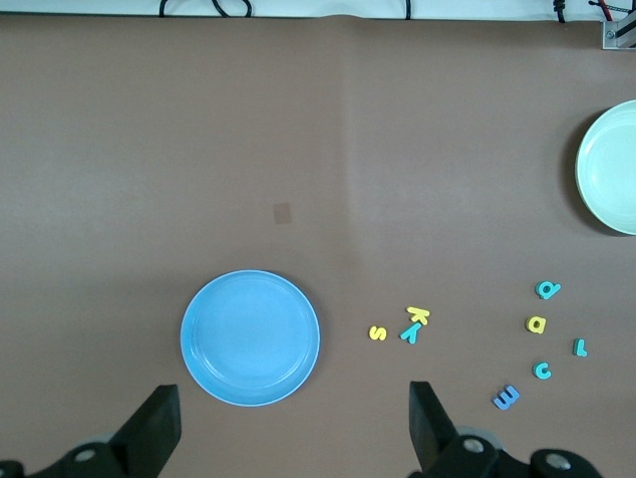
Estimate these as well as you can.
Depth reading at the spot at pixel (313,196)? Tell me briefly. Approximately 22.6 inches.
What's the depth to the blue plate? Answer in a sentence. The camera is 22.5 inches from the blue plate.
I want to know how far the spot at pixel (143,155) is from the camera. Tell me briefly. Roughly 22.3 inches.
